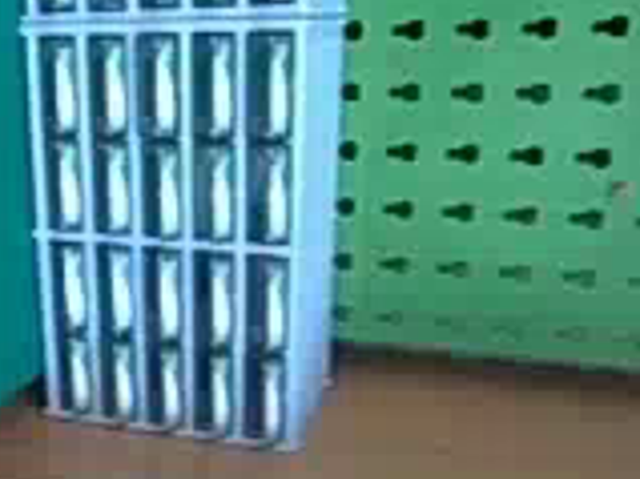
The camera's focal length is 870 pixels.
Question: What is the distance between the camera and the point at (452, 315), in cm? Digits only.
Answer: 80.4

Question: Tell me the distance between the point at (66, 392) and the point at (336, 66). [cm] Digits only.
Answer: 35.7

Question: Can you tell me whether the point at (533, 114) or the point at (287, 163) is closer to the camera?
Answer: point at (287, 163)

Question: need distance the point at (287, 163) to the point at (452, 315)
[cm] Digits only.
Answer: 24.8

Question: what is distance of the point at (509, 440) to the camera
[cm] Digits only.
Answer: 74.3

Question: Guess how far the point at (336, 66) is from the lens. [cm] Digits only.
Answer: 74.3

